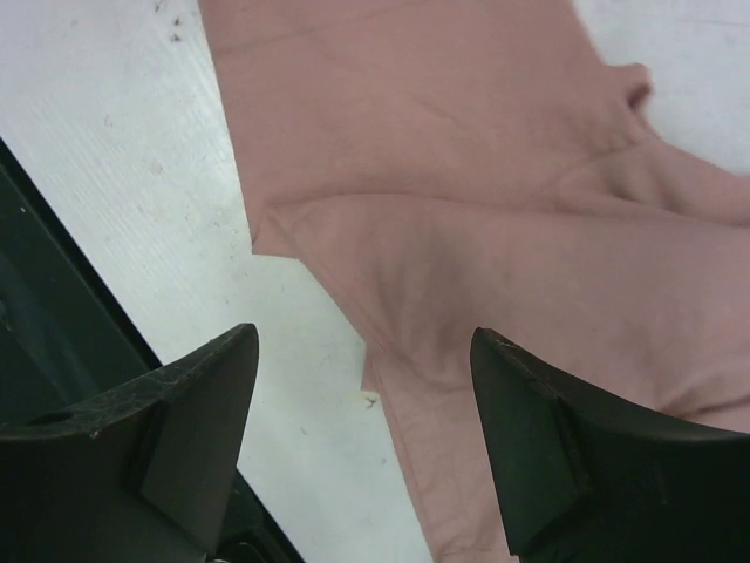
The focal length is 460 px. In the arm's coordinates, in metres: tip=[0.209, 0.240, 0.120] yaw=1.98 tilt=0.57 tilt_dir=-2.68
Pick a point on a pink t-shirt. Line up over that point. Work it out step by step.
Pink t-shirt: at (464, 175)
Going straight down, the gripper lands at: (372, 252)
Gap right in the picture ≈ 0.049 m
Gap up in the picture ≈ 0.043 m
Picture right, in the arm's axes = (cos(yaw), sin(yaw)) = (cos(1.98), sin(1.98)) = (-0.398, 0.917)
Picture up, in the arm's axes = (-sin(yaw), cos(yaw)) = (-0.917, -0.398)
Move = gap right × picture right + gap up × picture up = 0.049 × (-0.398, 0.917) + 0.043 × (-0.917, -0.398) = (-0.059, 0.028) m
New position = tip + move = (0.209, 0.240) + (-0.059, 0.028) = (0.150, 0.268) m
Distance to move = √((-0.059)² + 0.028²) = 0.065 m
Lined up to begin with (within 0.02 m)? 0.065 ≥ 0.02, so no
